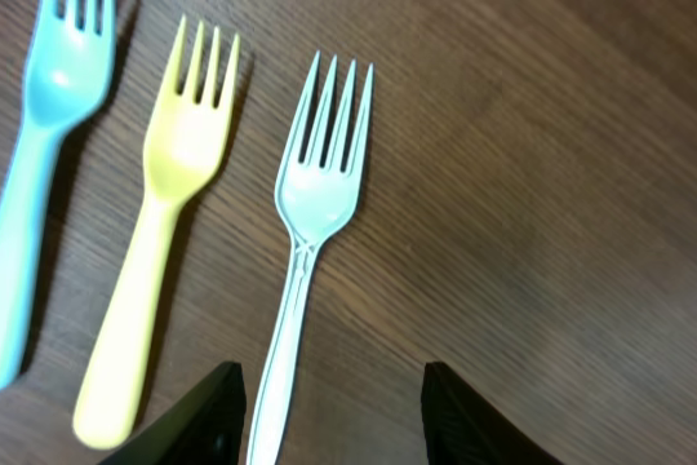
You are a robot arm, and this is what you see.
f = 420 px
Which half of the photo, left or right, would you crop off to keep the blue fork at (69, 66)? Right.
Which side of the white plastic fork at (318, 186) is the inner side, facing the blue fork at (69, 66), in the image, left or right? Left.
A speaker who always confuses left and right asks for 'the left one' of the white plastic fork at (318, 186) and the yellow fork at (186, 136) in this picture. Which do they actually want, the yellow fork at (186, 136) or the white plastic fork at (318, 186)? The white plastic fork.
If this photo were rotated 90 degrees counterclockwise, would the yellow fork at (186, 136) end up nearer the bottom or top? Bottom.
